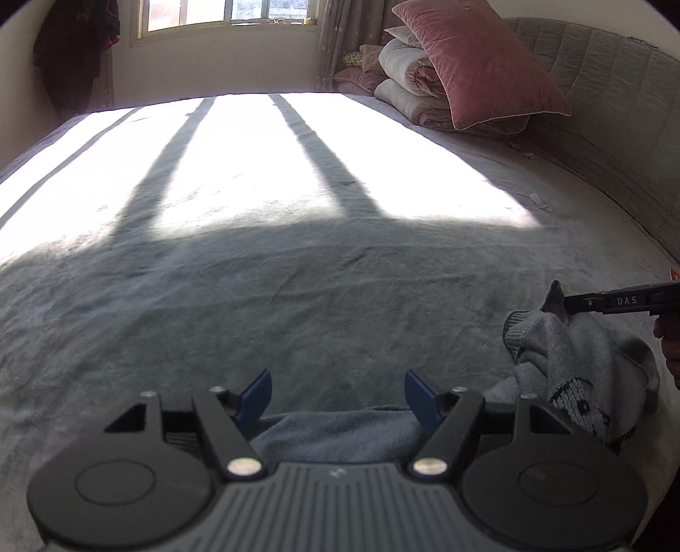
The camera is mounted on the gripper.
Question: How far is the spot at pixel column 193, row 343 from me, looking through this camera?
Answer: In this image, the depth of the spot at pixel column 193, row 343 is roughly 20.8 centimetres.

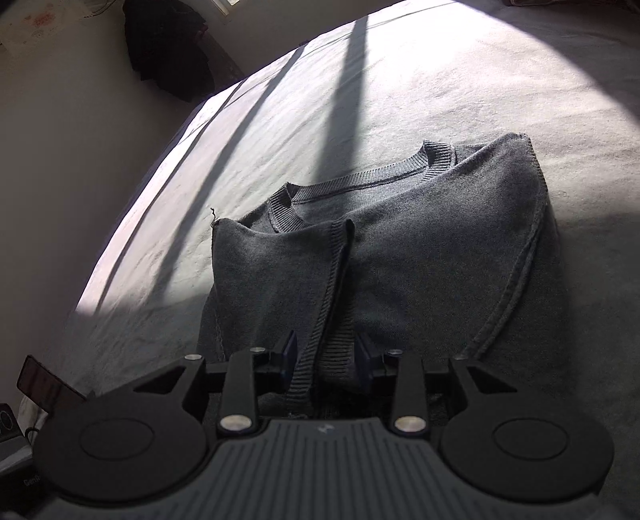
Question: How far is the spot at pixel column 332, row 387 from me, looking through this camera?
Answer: In this image, the depth of the spot at pixel column 332, row 387 is roughly 14.4 centimetres.

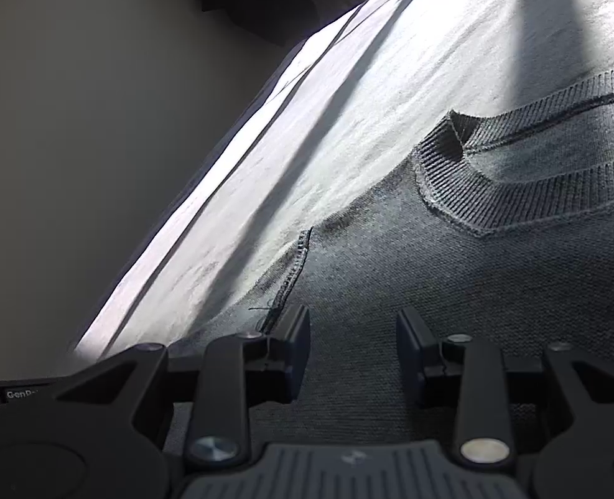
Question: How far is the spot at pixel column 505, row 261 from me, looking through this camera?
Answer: In this image, the depth of the spot at pixel column 505, row 261 is roughly 14.9 centimetres.

